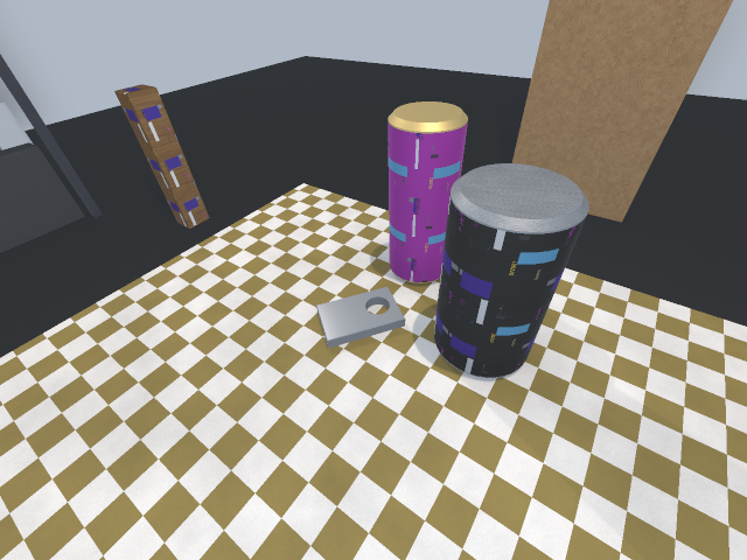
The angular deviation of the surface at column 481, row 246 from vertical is 0°.
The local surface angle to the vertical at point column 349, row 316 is 90°.
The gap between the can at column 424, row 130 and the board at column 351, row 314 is 2 cm.
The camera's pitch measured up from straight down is 48°.
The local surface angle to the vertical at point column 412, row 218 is 0°.
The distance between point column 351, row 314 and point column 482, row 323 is 11 cm.
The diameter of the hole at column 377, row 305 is 2 cm.
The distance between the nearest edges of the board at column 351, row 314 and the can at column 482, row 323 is 2 cm.
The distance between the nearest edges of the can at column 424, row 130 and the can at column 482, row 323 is 3 cm.
